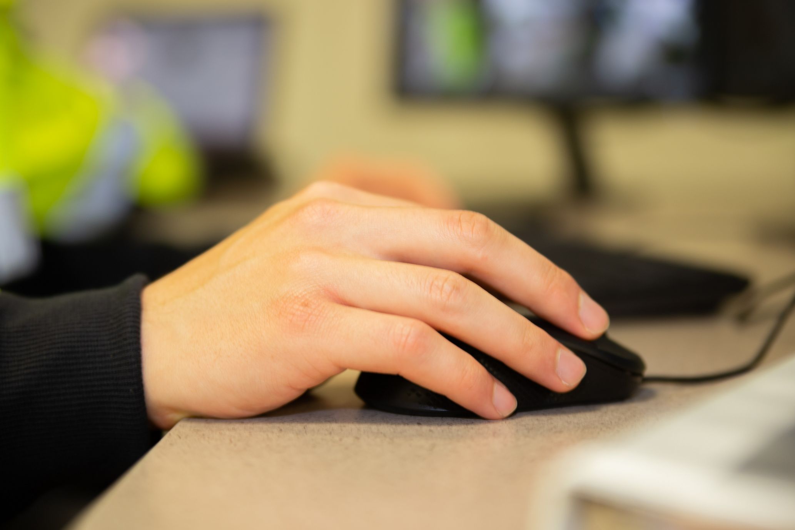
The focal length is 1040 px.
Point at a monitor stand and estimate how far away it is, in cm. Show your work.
Location: (575, 150)
Edge pixels: (563, 103), (587, 198)
Span in the image = sqrt((587 - 563)^2 + (198 - 103)^2) = 98 px
Actual span: about 10.3 cm
Depth = focal length * actual span / span in the image = 1040 * 10.3 / 98 = 109.3 cm
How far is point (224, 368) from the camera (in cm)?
42.6
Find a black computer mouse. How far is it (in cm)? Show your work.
Location: (528, 395)
Edge pixels: (362, 397), (643, 366)
Span in the image = sqrt((643 - 362)^2 + (397 - 366)^2) = 283 px
Actual span: about 11.8 cm
Depth = focal length * actual span / span in the image = 1040 * 11.8 / 283 = 43.4 cm
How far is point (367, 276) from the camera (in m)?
0.427
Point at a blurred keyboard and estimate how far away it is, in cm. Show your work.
Location: (637, 278)
Edge pixels: (513, 232), (738, 292)
Span in the image = sqrt((738 - 513)^2 + (292 - 232)^2) = 233 px
Actual span: about 12.9 cm
Depth = focal length * actual span / span in the image = 1040 * 12.9 / 233 = 57.6 cm
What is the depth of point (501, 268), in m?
0.438
